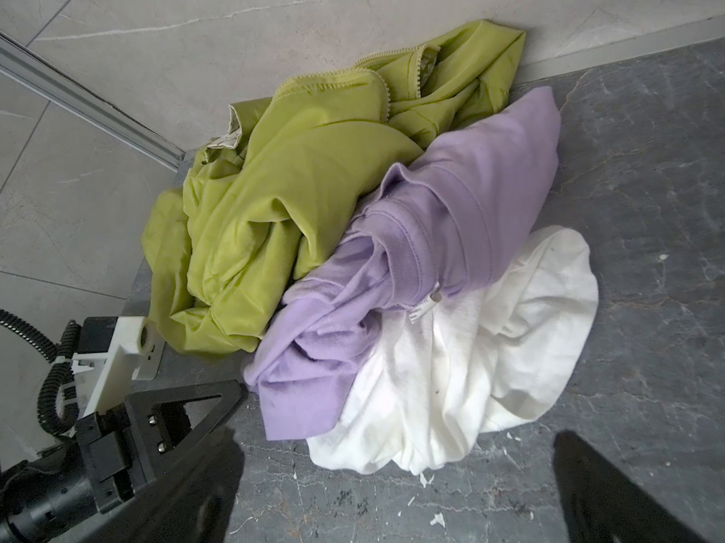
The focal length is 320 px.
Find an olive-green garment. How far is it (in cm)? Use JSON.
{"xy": [251, 225], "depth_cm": 20.4}
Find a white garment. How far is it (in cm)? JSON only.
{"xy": [461, 374], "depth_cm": 20.4}
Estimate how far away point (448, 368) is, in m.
0.21
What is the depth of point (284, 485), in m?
0.29
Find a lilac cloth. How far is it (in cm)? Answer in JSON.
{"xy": [442, 227], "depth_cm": 18.9}
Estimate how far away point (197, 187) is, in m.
0.27
